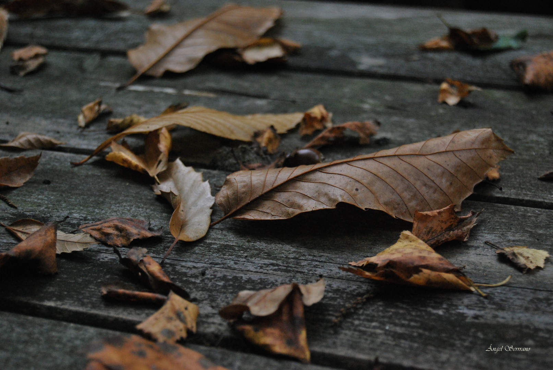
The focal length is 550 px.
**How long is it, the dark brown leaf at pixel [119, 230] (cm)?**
The length of the dark brown leaf at pixel [119, 230] is about 3.9 cm.

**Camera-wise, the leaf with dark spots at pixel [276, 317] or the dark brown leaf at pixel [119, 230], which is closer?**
Comparing how far the leaf with dark spots at pixel [276, 317] and the dark brown leaf at pixel [119, 230] are from the camera, the nearer is the leaf with dark spots.

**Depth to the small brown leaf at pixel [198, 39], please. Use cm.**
The small brown leaf at pixel [198, 39] is at a depth of 43.6 cm.

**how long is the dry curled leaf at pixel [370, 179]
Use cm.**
In the real world, the longest dimension of the dry curled leaf at pixel [370, 179] is about 14.4 cm.

